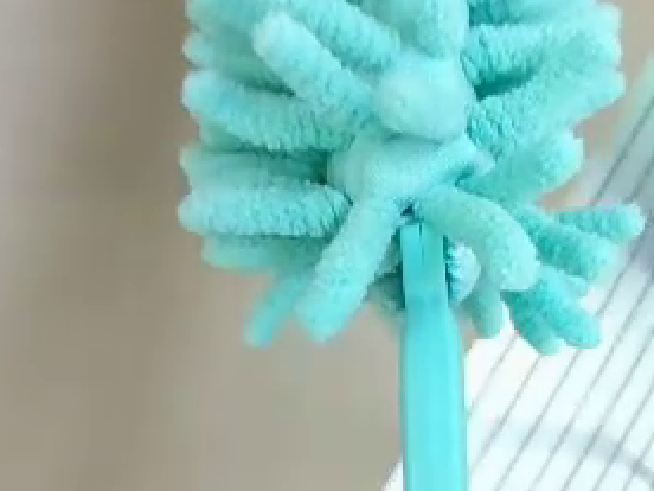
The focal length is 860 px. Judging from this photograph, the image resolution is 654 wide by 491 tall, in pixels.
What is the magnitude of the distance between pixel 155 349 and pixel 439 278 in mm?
289

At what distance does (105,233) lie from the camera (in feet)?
1.301

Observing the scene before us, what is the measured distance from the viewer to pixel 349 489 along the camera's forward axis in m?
0.446

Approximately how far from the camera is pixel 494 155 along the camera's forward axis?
14.8 cm

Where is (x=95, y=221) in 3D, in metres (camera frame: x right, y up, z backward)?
(-0.108, 0.013, -0.395)

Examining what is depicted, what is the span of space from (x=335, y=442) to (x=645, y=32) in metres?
0.321

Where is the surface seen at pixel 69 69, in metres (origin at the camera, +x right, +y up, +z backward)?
(-0.121, 0.084, -0.389)

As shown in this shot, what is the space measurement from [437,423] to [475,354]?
51.9 cm

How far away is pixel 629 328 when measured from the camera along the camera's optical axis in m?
0.692

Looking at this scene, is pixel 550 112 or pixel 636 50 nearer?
pixel 550 112

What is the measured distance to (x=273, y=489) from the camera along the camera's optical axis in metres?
0.429

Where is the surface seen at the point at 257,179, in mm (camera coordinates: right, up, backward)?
(-12, 12, -153)

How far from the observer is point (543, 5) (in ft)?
0.497

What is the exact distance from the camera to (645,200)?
2.280ft

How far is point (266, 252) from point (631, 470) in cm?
64.1

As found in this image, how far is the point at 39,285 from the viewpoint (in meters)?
0.385

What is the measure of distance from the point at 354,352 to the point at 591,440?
331 millimetres

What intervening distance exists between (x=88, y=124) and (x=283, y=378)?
0.158 metres

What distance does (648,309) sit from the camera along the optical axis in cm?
70.0
